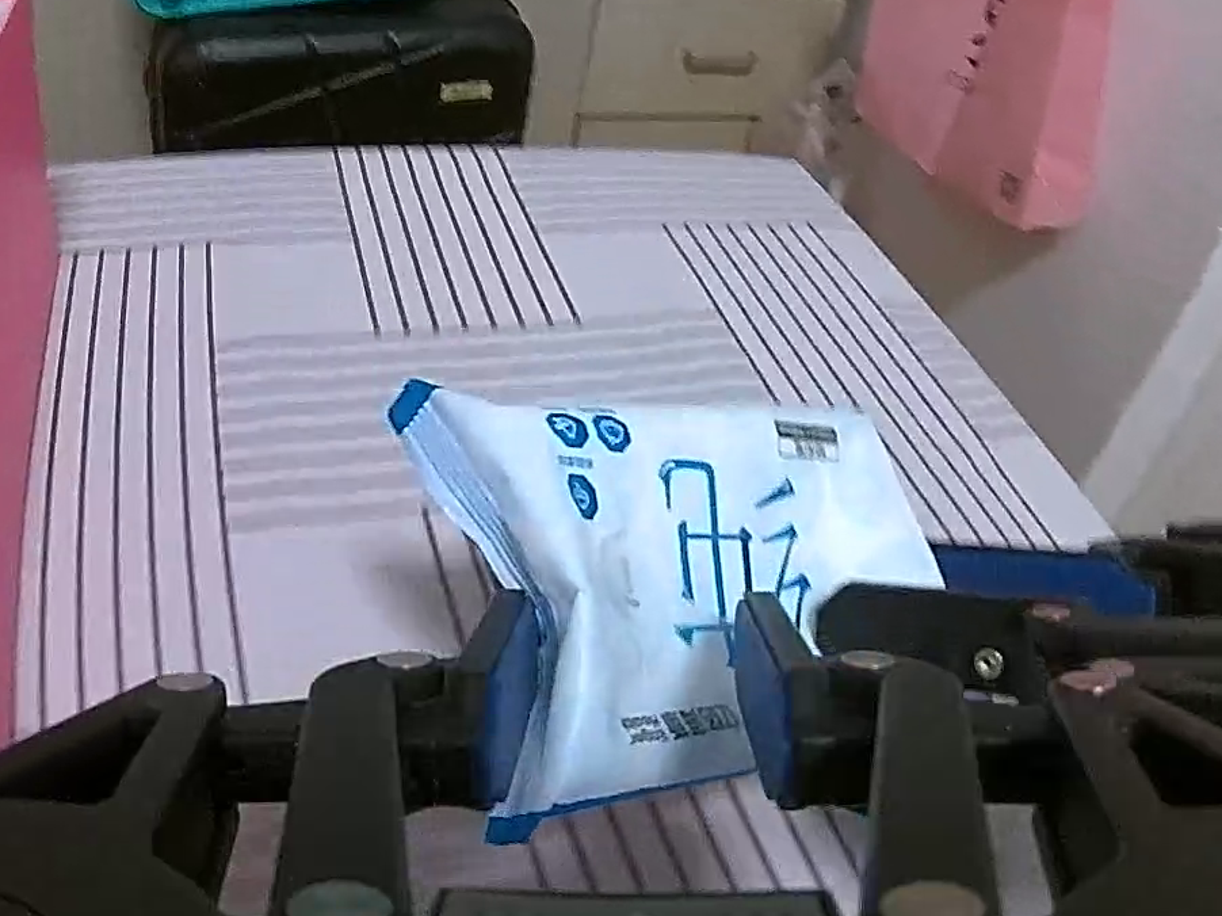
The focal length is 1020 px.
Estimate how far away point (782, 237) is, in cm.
43.4
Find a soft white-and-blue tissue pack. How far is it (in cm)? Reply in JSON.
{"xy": [636, 525], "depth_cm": 17.1}
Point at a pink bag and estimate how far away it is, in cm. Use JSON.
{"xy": [991, 23], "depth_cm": 90.9}
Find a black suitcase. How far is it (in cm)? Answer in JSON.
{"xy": [440, 65], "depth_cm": 86.9}
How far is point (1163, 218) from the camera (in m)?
0.802
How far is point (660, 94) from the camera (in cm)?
124.6
